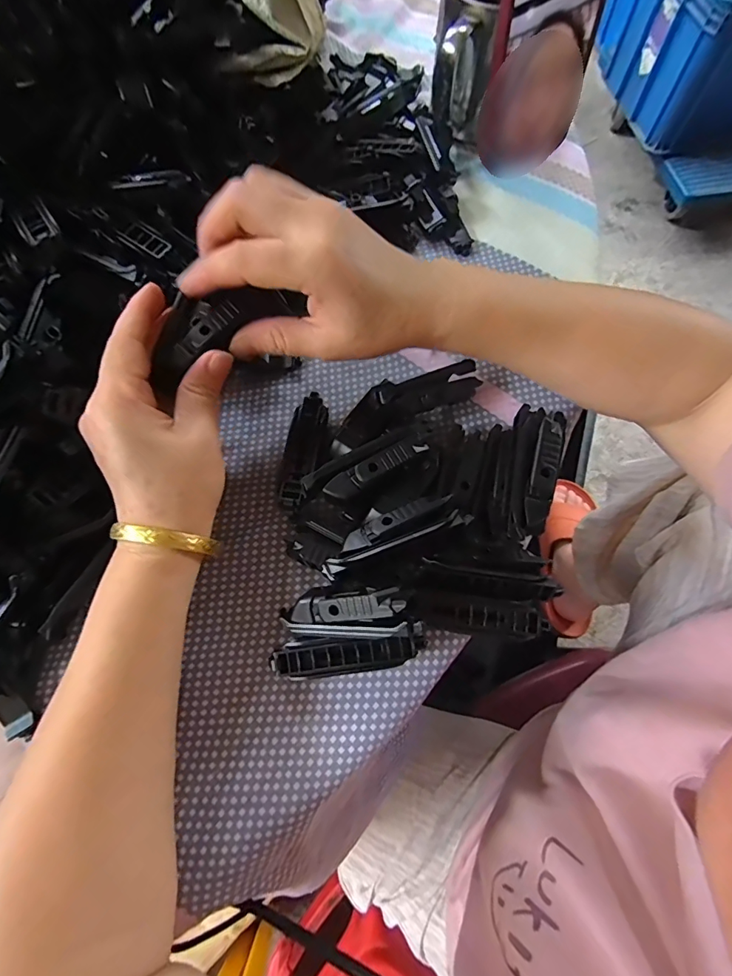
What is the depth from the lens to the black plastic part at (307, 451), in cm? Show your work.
Edges: (317, 392), (287, 511)
Real size parallel to the image plane ≈ 7.4 cm
Size in the image = √((317 - 287)² + (511 - 392)²) = 123 px
Focal length ≈ 450 px
Depth = focal length · real size / size in the image = 450 · 7.4 / 123 = 27.1 cm
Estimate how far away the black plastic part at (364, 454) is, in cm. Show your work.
Edges: (301, 489), (423, 423)
Real size parallel to the image plane ≈ 7.8 cm
Size in the image = √((423 - 301)² + (489 - 423)²) = 139 px
Depth = focal length · real size / size in the image = 450 · 7.8 / 139 = 25.3 cm
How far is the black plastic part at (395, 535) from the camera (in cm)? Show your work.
Edges: (322, 566), (459, 508)
Real size parallel to the image plane ≈ 7.9 cm
Size in the image = √((459 - 322)² + (566 - 508)²) = 149 px
Depth = focal length · real size / size in the image = 450 · 7.9 / 149 = 23.9 cm
